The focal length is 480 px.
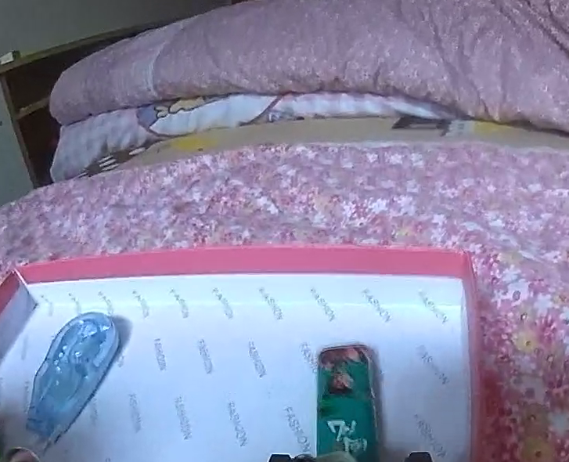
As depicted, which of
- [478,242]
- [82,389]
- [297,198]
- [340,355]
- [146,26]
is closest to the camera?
[340,355]

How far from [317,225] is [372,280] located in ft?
0.442

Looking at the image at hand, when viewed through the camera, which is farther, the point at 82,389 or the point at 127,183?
the point at 127,183

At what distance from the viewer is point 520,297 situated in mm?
215

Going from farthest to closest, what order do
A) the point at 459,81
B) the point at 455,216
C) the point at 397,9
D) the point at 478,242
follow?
the point at 397,9 → the point at 459,81 → the point at 455,216 → the point at 478,242

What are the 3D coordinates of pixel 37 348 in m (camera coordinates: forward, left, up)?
(0.268, 0.157, -0.064)

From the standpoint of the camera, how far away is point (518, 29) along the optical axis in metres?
0.575

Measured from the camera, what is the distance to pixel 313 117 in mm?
716

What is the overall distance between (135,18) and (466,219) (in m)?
2.537

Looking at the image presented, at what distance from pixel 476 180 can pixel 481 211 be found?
0.196 feet

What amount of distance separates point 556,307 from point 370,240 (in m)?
0.145

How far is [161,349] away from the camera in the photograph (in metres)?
0.239

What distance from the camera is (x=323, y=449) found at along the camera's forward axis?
164 millimetres

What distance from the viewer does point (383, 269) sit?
0.222 meters

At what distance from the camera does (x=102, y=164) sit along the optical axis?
779 mm

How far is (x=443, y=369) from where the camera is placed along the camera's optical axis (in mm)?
191

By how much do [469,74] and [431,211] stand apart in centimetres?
34.5

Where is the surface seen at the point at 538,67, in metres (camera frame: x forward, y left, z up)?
(0.536, -0.309, 0.228)

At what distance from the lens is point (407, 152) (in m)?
0.475

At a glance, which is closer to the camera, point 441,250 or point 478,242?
point 441,250

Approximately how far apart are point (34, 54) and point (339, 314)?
1.508 m

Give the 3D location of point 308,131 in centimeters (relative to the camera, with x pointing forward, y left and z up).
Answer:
(66.8, -3.1, 14.1)
